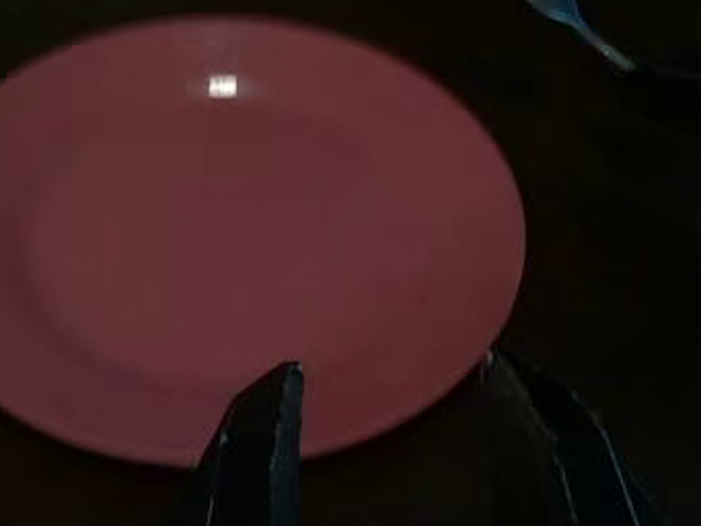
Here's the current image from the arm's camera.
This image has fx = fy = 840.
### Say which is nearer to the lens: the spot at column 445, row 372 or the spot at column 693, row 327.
Between the spot at column 445, row 372 and the spot at column 693, row 327, the lens is nearest to the spot at column 445, row 372.

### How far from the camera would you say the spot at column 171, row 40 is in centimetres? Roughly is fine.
The spot at column 171, row 40 sits 36 cm from the camera.

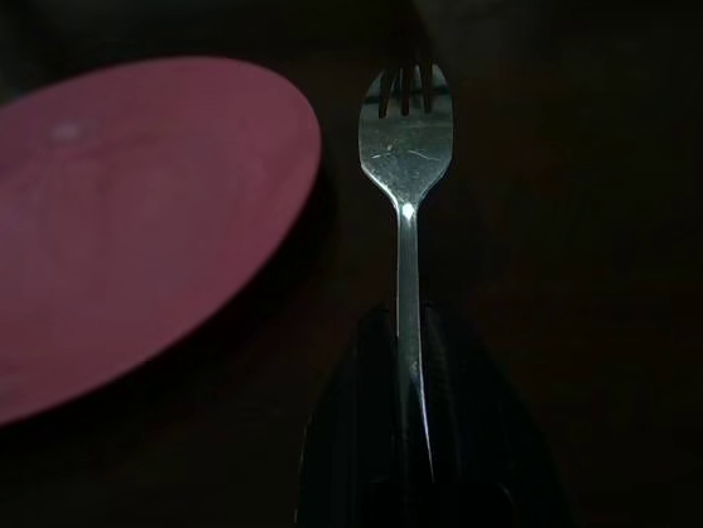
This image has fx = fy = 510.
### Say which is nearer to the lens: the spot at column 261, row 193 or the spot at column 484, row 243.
Between the spot at column 261, row 193 and the spot at column 484, row 243, the lens is nearest to the spot at column 484, row 243.

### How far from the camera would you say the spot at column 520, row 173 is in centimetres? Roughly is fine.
The spot at column 520, row 173 sits 19 cm from the camera.

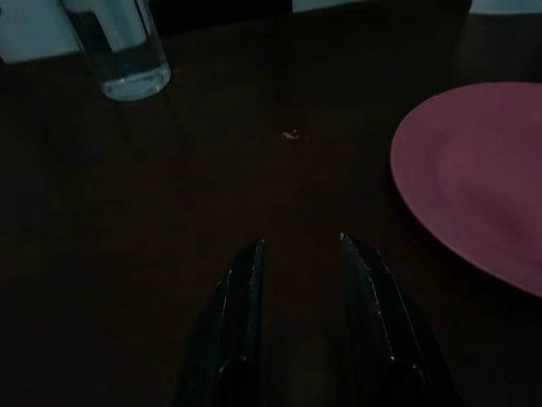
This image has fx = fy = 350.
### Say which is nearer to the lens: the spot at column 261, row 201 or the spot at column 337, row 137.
Between the spot at column 261, row 201 and the spot at column 337, row 137, the lens is nearest to the spot at column 261, row 201.

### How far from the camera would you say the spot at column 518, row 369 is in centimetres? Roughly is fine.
The spot at column 518, row 369 sits 17 cm from the camera.

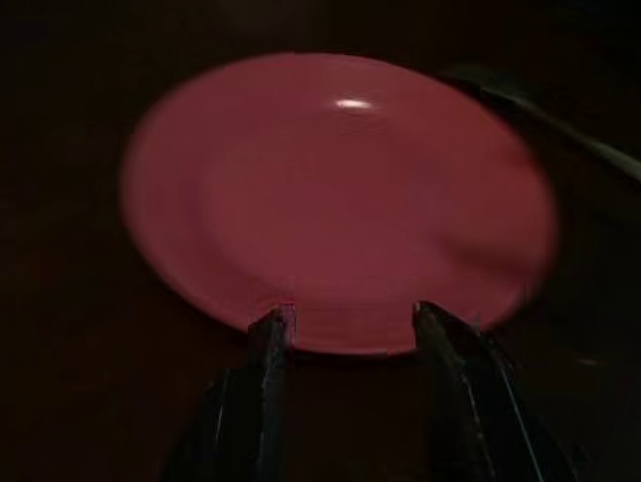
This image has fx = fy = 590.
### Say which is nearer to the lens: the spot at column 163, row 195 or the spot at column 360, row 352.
Between the spot at column 163, row 195 and the spot at column 360, row 352, the lens is nearest to the spot at column 360, row 352.

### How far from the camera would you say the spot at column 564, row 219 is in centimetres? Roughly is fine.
The spot at column 564, row 219 sits 32 cm from the camera.

